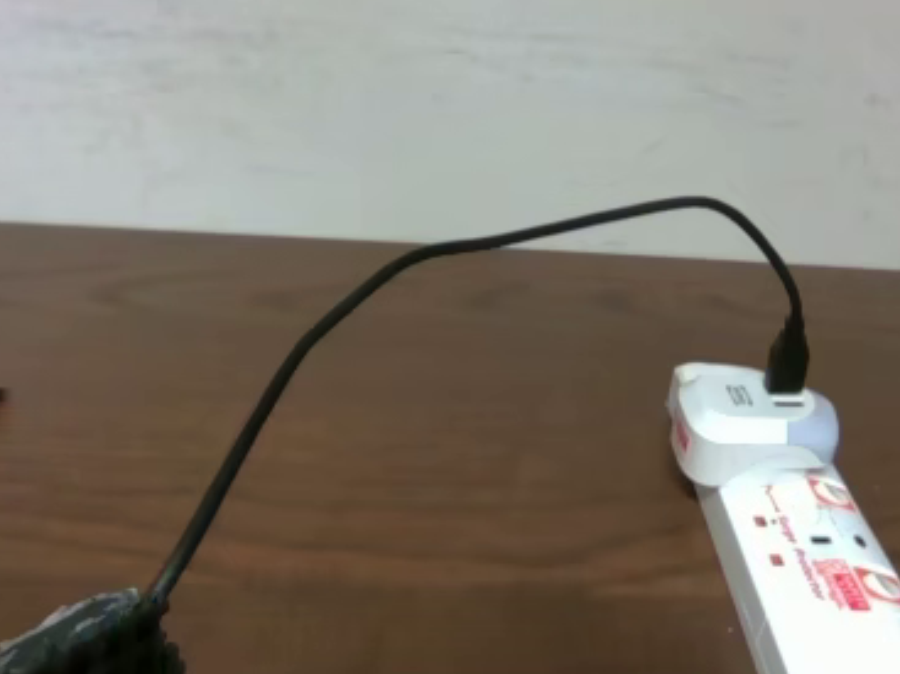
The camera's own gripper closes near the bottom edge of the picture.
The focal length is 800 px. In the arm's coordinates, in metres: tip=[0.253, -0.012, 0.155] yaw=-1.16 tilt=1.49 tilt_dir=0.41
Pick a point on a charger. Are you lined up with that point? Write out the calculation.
Charger: pixel (852, 670)
Spot straight below the gripper: below the picture
Error right in the picture ≈ 0.106 m
Error up in the picture ≈ 0.111 m
Picture right, in the arm's axes = (cos(yaw), sin(yaw)) = (cos(-1.16), sin(-1.16)) = (0.399, -0.917)
Picture up, in the arm's axes = (-sin(yaw), cos(yaw)) = (0.917, 0.399)
Move = error right × picture right + error up × picture up = 0.106 × (0.399, -0.917) + 0.111 × (0.917, 0.399) = (0.144, -0.053) m
Goal = tip + move = (0.253, -0.012) + (0.144, -0.053) = (0.397, -0.065) m
Length of the move = √(0.144² + (-0.053)²) = 0.153 m
Lined up (within 0.02 m)? 0.153 ≥ 0.02, so no
